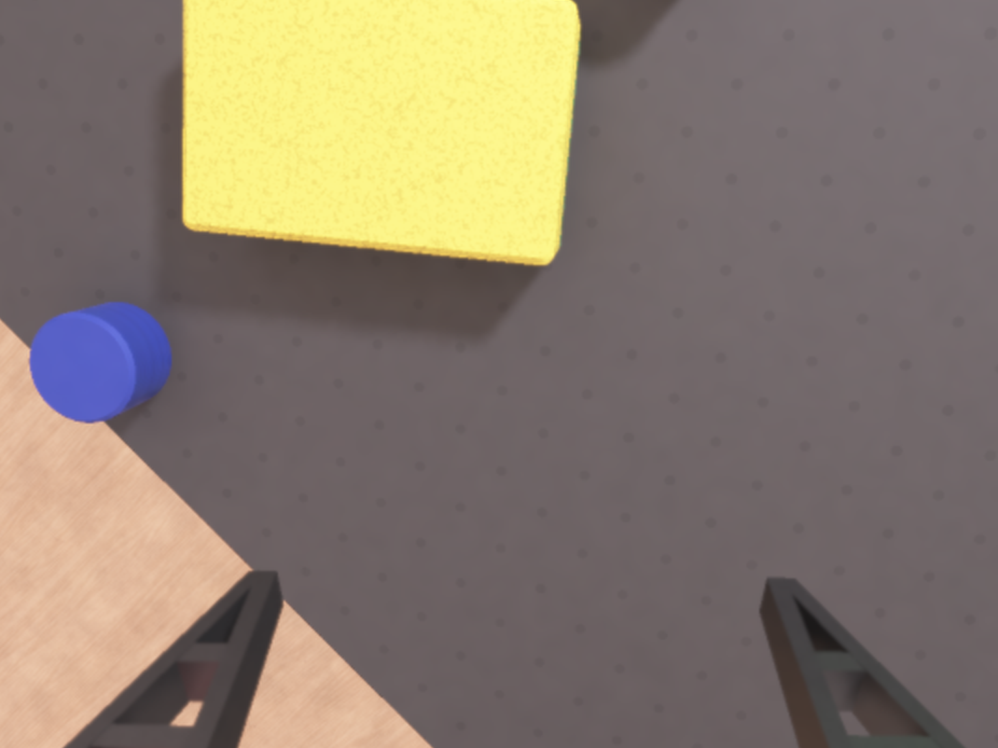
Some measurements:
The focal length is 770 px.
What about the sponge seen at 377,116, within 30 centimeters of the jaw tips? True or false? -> true
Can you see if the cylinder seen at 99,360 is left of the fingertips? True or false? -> true
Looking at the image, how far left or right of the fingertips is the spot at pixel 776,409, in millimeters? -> 73 to the right
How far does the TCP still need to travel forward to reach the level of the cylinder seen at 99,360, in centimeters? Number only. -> 10.9
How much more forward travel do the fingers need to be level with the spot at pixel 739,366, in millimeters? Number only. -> 111
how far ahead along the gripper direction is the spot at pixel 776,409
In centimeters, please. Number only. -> 10.6
